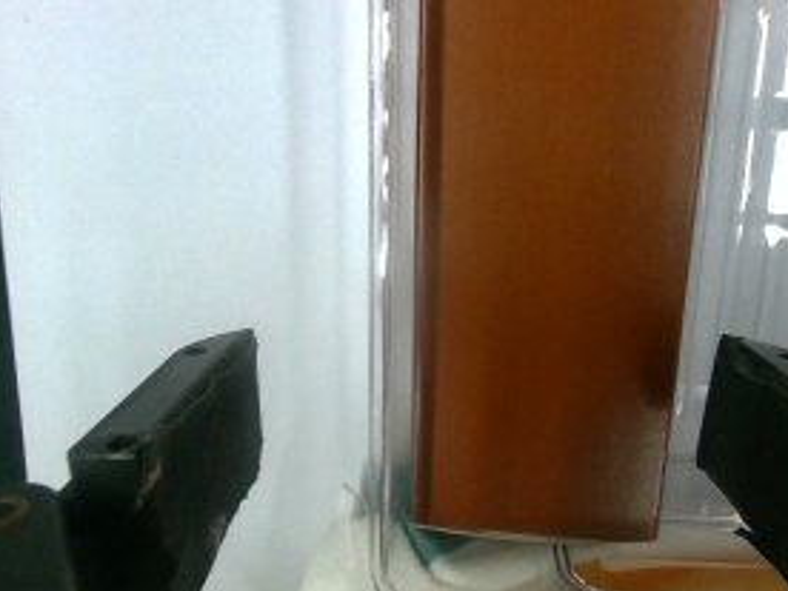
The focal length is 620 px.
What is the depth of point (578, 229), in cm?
12.2
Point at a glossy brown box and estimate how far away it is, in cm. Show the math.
Location: (563, 84)
Opposite edges: (419, 265), (687, 270)
Apparent size = √((687 - 419)² + (270 - 265)²) = 268 px
Physical size ≈ 5.3 cm
Depth = focal length × physical size / apparent size = 620 × 5.3 / 268 = 12.3 cm
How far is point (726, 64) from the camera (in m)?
0.156
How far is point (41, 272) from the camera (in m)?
0.189
